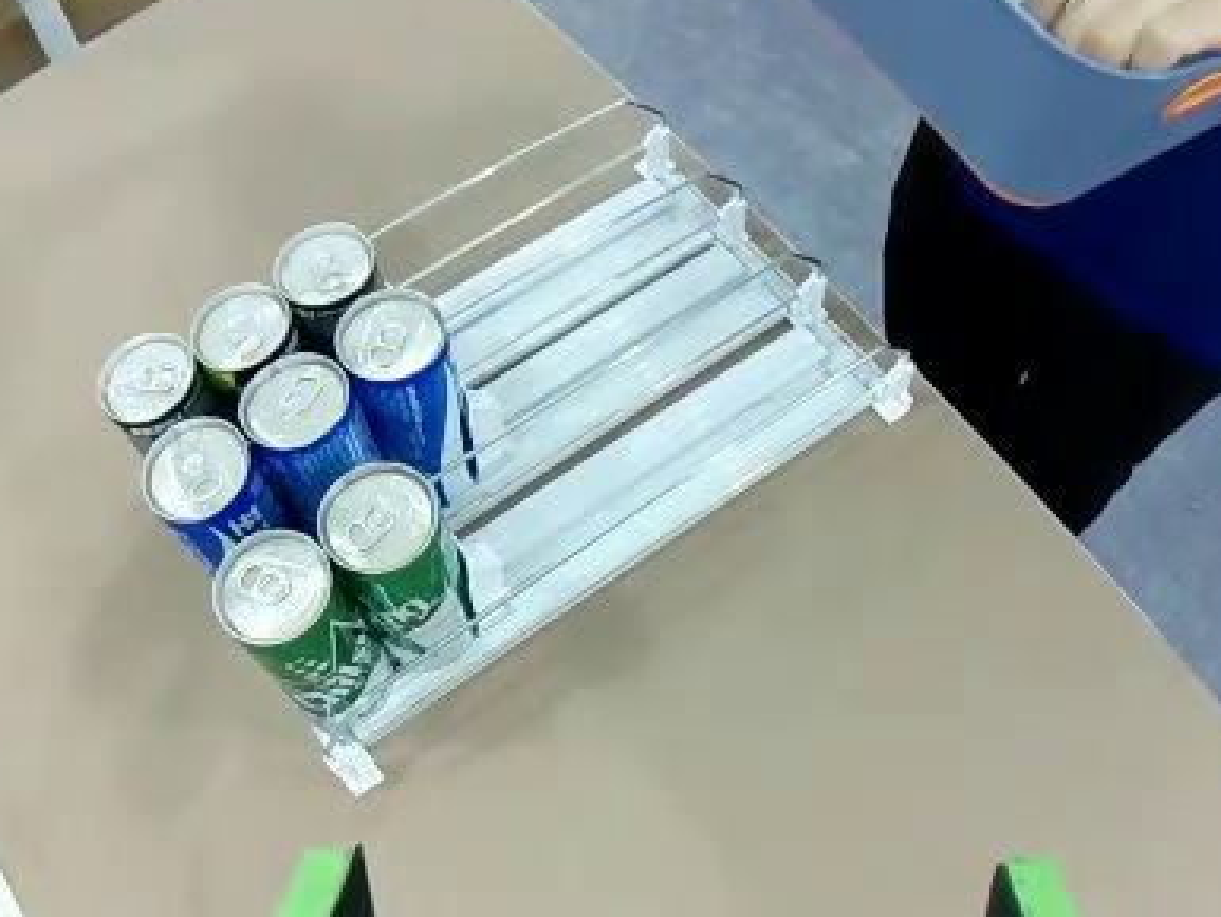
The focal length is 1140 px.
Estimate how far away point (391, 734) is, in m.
0.573
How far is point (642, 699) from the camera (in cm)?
58.0
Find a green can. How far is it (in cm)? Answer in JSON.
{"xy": [274, 598], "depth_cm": 45.2}
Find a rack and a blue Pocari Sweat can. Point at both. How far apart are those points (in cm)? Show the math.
Rack: pixel (648, 347), depth ≈ 66.0 cm
Blue Pocari Sweat can: pixel (394, 353), depth ≈ 50.0 cm
Gap across the image ≈ 11.7 cm
Depth gap = 66.0 − 50.0 = 16.0 cm
Distance = √(gap across the image² + depth gap²) = √(11.7² + 16.0²) = 19.8 cm
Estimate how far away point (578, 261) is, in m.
0.685
